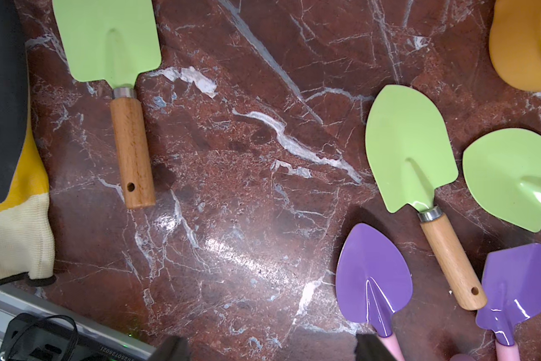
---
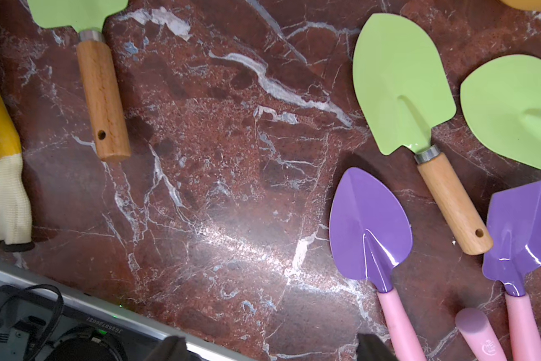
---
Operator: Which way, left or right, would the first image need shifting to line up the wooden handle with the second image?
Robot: right
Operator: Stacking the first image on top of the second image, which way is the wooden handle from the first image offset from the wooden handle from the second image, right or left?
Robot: left
